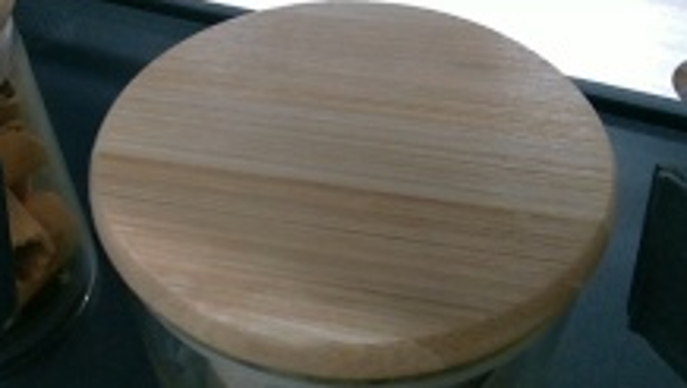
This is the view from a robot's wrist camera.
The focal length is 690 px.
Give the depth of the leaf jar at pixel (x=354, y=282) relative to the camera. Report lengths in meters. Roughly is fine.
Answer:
The leaf jar at pixel (x=354, y=282) sits about 0.07 meters away.
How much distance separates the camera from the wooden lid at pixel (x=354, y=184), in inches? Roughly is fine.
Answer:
Its depth is about 3 inches.
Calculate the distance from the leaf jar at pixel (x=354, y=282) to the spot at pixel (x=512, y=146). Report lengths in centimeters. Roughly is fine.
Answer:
approx 3 centimeters
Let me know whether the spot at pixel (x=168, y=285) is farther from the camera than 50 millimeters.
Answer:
Yes.
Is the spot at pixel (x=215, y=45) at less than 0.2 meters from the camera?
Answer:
Yes.
